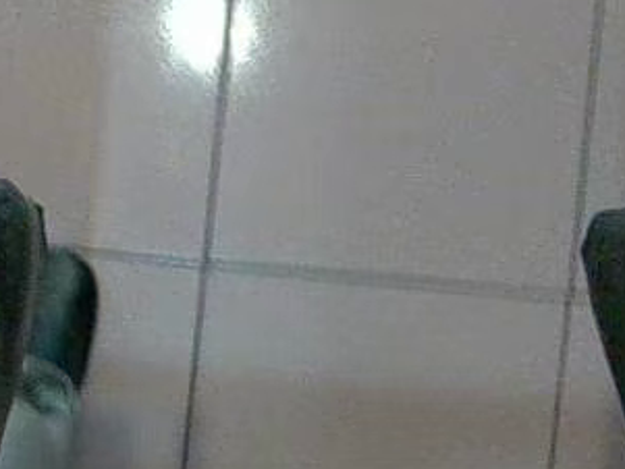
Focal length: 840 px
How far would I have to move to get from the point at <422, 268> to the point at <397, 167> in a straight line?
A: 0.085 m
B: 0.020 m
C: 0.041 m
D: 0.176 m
A
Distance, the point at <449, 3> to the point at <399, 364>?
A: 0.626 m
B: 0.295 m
B
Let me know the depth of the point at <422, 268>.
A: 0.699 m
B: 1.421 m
A
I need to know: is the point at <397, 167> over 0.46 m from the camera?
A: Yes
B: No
A
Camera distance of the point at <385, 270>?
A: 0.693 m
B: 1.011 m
A
